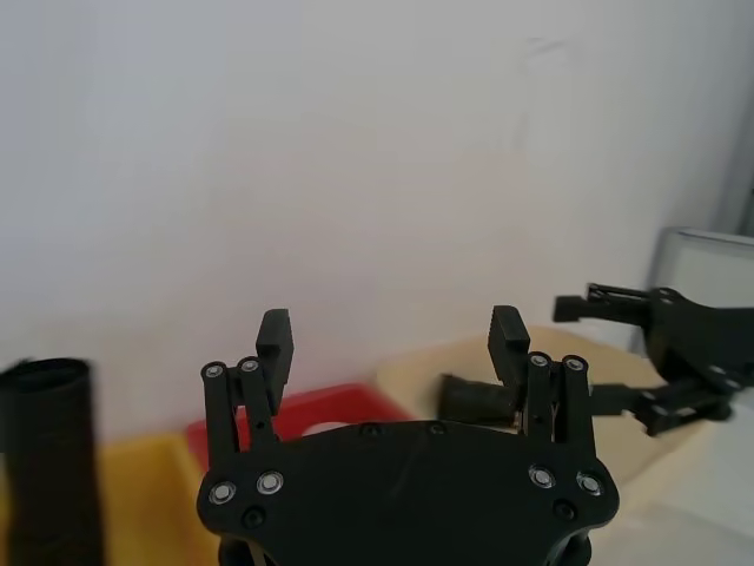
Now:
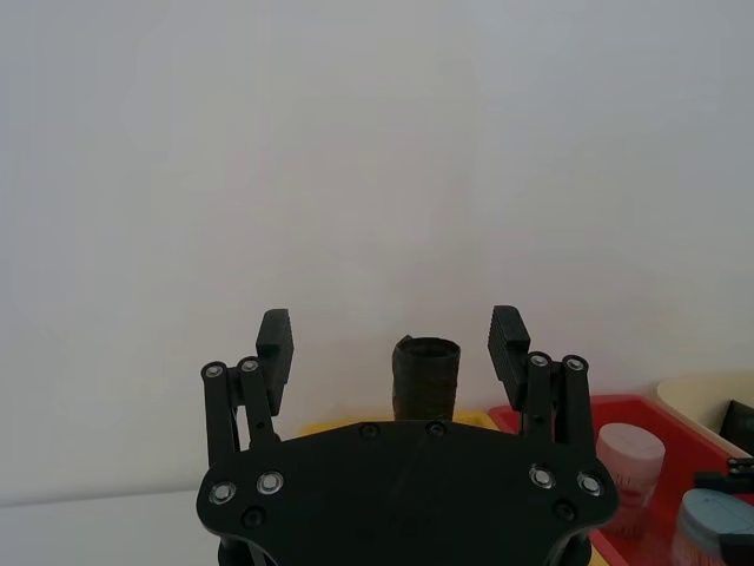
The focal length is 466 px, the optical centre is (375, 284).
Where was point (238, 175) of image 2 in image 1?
out of view
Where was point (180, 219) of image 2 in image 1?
out of view
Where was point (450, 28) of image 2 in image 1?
out of view
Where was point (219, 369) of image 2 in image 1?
on the gripper
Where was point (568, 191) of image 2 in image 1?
[283, 167]
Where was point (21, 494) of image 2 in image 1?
out of view
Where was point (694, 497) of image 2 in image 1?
hidden
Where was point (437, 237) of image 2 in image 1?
[111, 214]
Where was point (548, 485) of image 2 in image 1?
on the gripper
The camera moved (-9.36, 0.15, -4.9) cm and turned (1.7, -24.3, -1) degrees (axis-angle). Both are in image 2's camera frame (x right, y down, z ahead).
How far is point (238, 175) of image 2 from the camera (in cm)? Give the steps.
In image 1: out of view, so can't triangulate
Estimated depth ≈ 39.7 cm
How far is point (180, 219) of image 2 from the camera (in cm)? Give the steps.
In image 1: out of view, so can't triangulate
Estimated depth ≈ 39.9 cm
